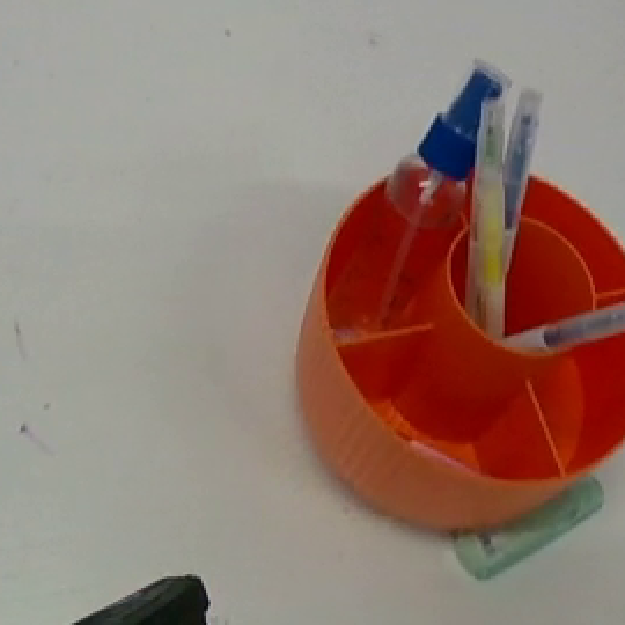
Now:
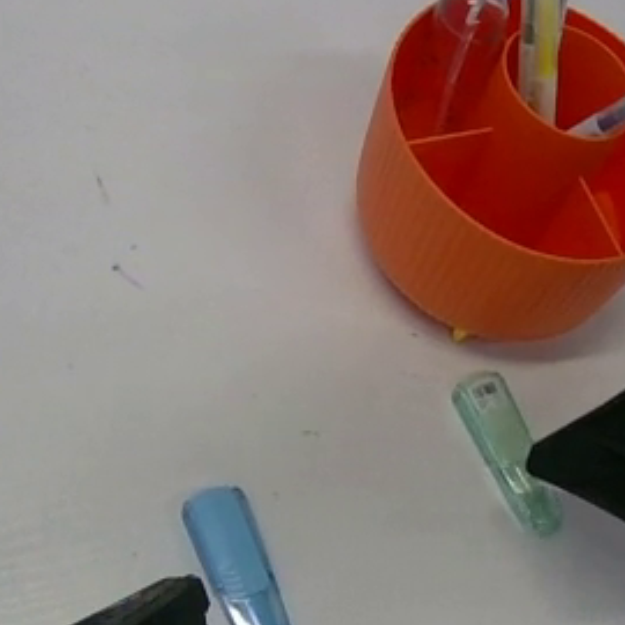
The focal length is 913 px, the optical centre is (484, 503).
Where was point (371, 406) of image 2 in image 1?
[290, 592]
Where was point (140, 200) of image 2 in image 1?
[61, 351]
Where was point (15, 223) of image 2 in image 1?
out of view
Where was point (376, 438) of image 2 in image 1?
out of view
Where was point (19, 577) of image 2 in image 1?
out of view
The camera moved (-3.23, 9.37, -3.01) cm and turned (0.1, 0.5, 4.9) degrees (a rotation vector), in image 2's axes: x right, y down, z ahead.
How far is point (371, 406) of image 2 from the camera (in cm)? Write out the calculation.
Match in image 1: (290, 592)
Lens distortion: small
Without the rotation = (290, 592) rotated by (-0.1, -0.5, -4.9) degrees = (290, 610)
Disparity in y = 610 - 406 = 204 px
Pixels from centre = 610 - 503 = 107 px
Depth = (focal length × move down - pixels from centre × move ahead) / disparity = (913 × 9.37 - 107 × (-3.01)) / 204 = (8554.81 - (-322.07)) / 204 = 8876.88 / 204 = 43.5 cm
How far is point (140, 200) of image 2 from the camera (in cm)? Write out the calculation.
Match in image 1: (61, 351)
Lens distortion: small
Without the rotation = (61, 351) rotated by (-0.1, -0.5, -4.9) degrees = (40, 389)
Disparity in y = 389 - 200 = 189 px
Pixels from centre = 389 - 503 = -114 px
Depth = (focal length × move down - pixels from centre × move ahead) / disparity = (913 × 9.37 - (-114) × (-3.01)) / 189 = (8554.81 - 343.14) / 189 = 8211.67 / 189 = 43.4 cm
